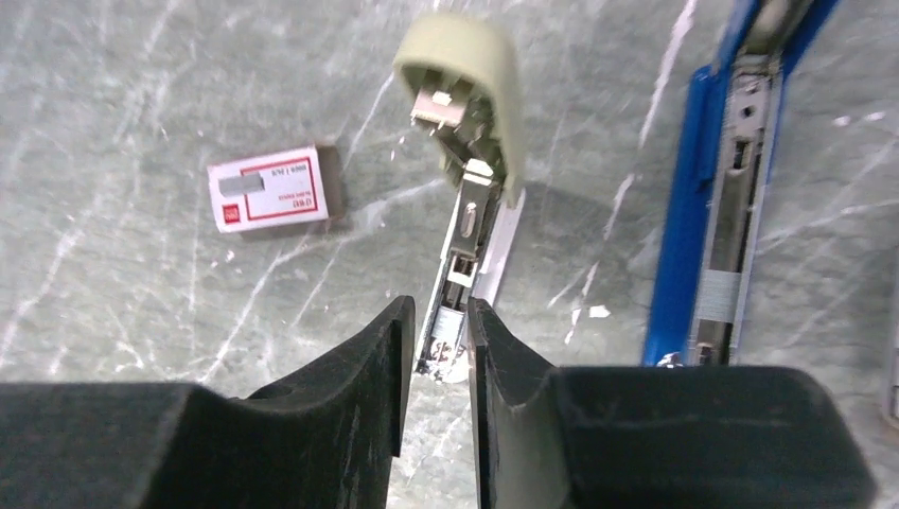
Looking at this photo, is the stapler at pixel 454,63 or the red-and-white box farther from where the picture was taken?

The red-and-white box, by depth.

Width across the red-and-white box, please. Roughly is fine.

roughly 4 cm

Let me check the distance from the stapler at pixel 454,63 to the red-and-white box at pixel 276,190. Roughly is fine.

They're about 16 cm apart.

